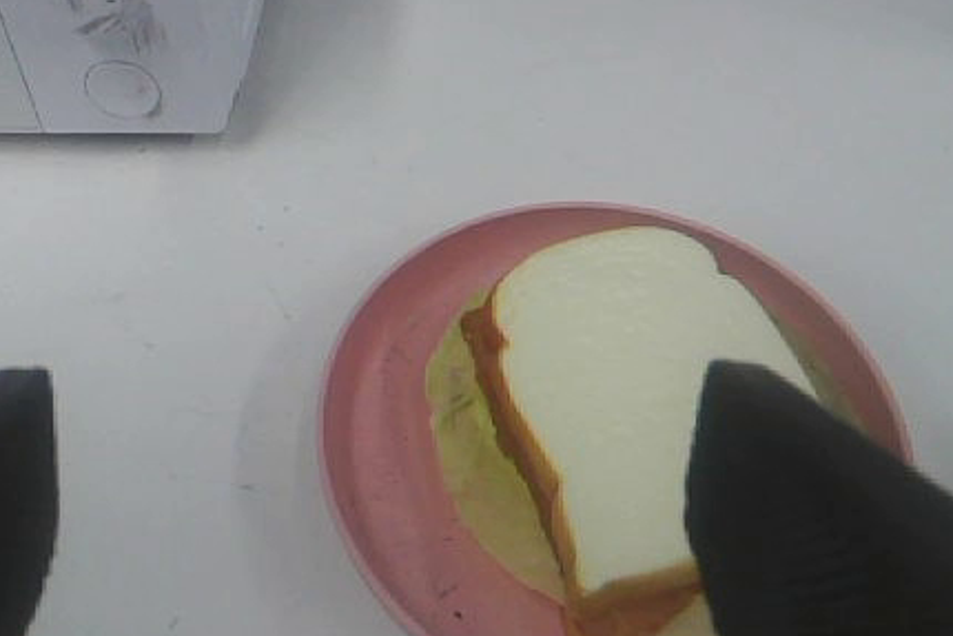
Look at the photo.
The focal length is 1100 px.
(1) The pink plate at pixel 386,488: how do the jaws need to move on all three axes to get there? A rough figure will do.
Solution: right 0.01 meters; down 0.19 meters; forward 0.24 meters
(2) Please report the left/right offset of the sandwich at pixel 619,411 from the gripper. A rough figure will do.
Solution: right 0.09 meters
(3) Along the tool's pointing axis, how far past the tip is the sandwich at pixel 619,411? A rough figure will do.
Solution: 0.22 meters
